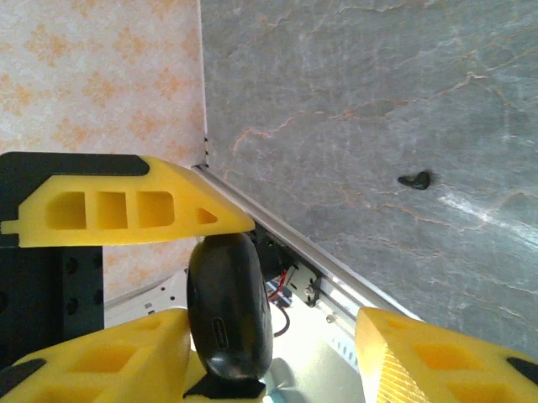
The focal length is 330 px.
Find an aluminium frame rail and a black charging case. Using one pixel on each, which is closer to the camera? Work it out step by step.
Aluminium frame rail: pixel (335, 277), depth ≈ 44.0 cm
Black charging case: pixel (227, 311), depth ≈ 8.8 cm
Depths: 8.8 < 44.0
Closer to the camera: black charging case
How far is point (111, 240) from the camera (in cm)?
9.0
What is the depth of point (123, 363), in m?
0.07
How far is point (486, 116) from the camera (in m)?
0.24
